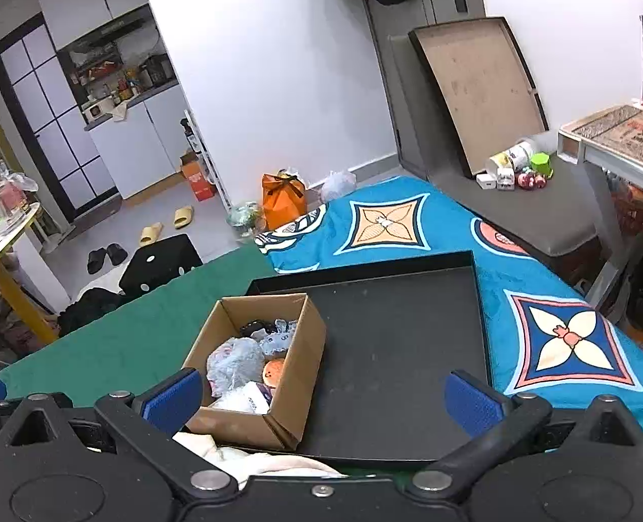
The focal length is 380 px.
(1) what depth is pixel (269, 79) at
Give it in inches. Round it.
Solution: About 60 inches.
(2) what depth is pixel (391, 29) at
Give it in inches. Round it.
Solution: About 56 inches.
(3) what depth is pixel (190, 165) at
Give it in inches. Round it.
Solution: About 86 inches.
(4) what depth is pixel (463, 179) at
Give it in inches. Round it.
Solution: About 35 inches.
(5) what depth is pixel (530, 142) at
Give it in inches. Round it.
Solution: About 33 inches.
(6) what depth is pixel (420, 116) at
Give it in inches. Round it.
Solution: About 34 inches.
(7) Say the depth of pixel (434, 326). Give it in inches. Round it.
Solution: About 21 inches.
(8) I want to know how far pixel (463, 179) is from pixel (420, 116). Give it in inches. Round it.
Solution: About 7 inches.
